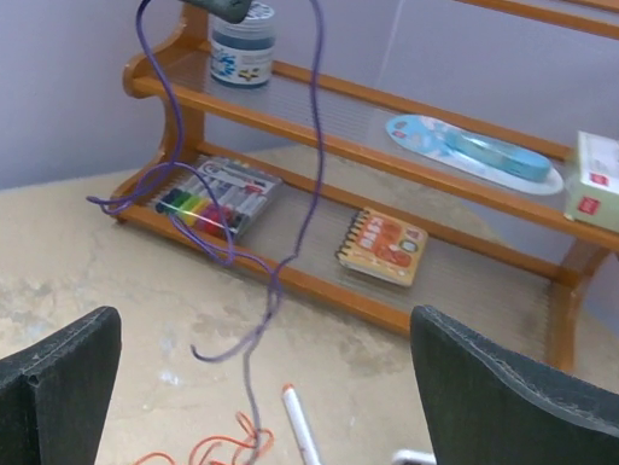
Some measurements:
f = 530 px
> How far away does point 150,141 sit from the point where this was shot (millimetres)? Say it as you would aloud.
Seven hundred twenty-two millimetres
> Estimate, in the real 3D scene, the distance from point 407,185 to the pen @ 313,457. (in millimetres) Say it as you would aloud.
Four hundred forty-one millimetres
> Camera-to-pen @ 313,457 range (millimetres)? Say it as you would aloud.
Three hundred ninety-eight millimetres
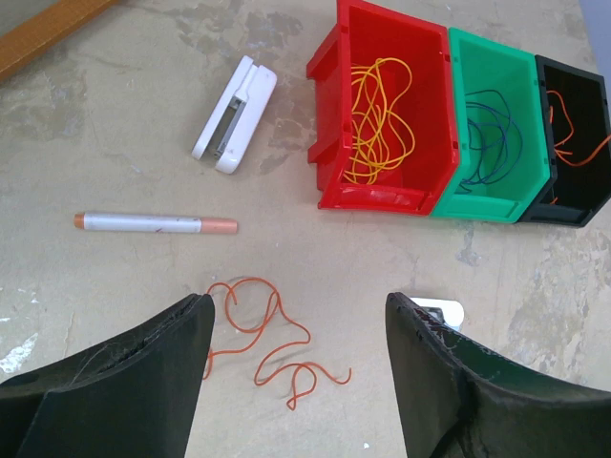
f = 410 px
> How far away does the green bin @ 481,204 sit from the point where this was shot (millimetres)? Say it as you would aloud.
Four hundred eighteen millimetres
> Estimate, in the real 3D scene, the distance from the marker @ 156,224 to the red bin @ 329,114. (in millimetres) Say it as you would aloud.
One hundred seventy-seven millimetres
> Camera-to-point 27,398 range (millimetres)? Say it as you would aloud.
Fifty-five millimetres
